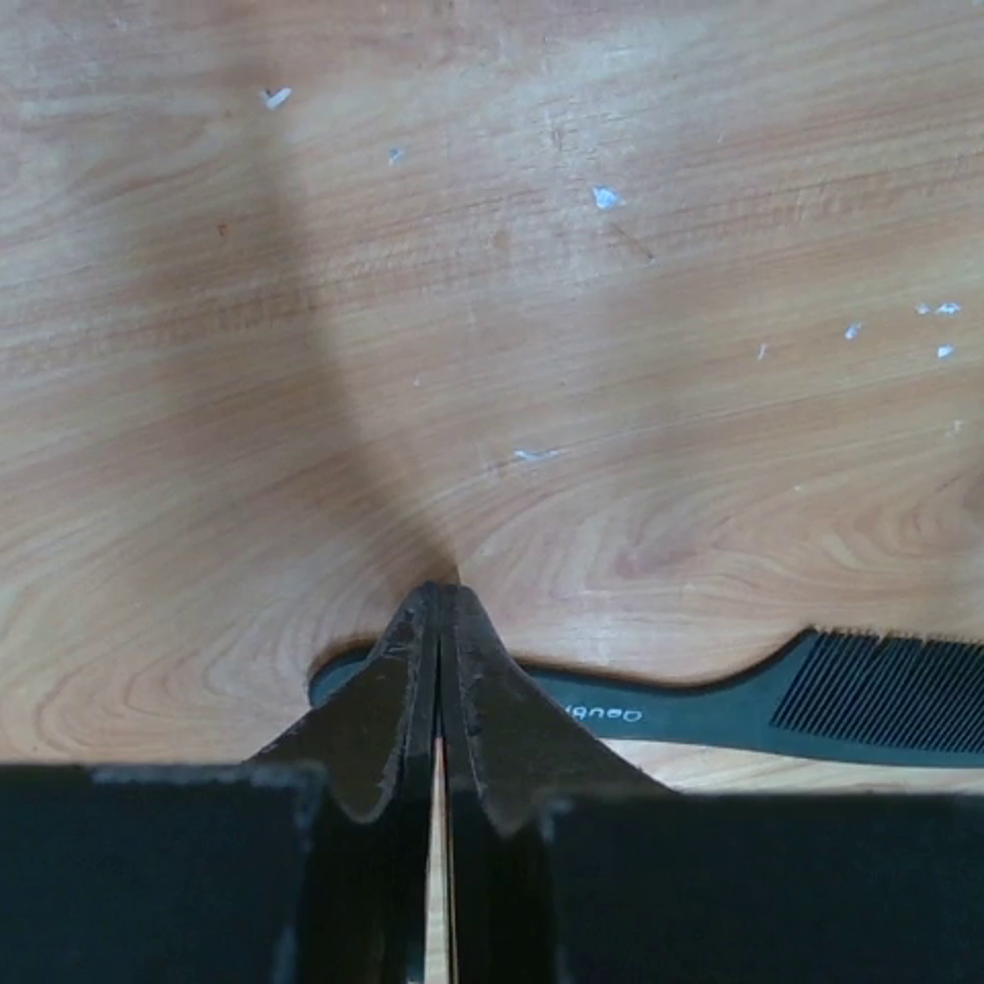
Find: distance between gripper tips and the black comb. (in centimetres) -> Close to 9.5 cm.
